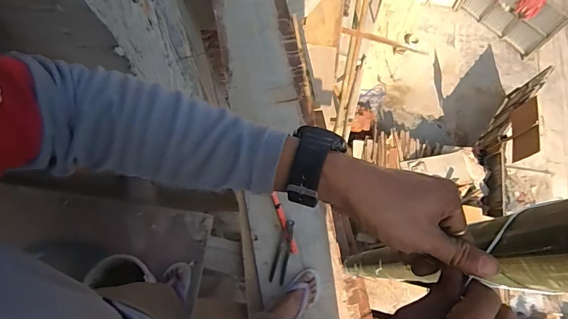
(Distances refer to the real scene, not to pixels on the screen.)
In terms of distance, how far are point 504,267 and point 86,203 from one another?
59.37 inches

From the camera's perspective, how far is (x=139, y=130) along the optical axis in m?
0.288

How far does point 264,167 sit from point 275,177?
0.012 metres

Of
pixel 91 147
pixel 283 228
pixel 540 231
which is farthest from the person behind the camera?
pixel 283 228

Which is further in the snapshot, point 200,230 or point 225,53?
point 225,53

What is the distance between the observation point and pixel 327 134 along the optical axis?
29.0cm

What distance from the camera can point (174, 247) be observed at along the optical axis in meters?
1.386

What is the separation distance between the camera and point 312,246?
1331mm

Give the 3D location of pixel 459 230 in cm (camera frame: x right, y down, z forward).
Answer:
(13.9, 5.6, 29.3)

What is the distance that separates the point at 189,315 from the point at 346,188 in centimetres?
127.4

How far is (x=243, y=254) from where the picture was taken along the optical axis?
1.364m

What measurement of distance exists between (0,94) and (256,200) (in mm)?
1172

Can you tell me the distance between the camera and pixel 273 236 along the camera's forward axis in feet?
4.414

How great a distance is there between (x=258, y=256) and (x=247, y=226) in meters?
0.122

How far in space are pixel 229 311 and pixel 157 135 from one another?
48.43 inches

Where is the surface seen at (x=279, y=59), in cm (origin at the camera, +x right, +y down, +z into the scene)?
(-2.1, -43.9, 161.8)

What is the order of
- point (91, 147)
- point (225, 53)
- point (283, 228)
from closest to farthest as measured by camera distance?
point (91, 147), point (283, 228), point (225, 53)

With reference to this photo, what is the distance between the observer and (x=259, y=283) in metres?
1.320

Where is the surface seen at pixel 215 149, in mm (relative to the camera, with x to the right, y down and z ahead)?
(-54, -8, 291)

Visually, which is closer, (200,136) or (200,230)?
(200,136)

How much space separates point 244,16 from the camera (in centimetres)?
169.5

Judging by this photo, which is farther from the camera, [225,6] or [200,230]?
[225,6]

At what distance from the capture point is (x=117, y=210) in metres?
1.453
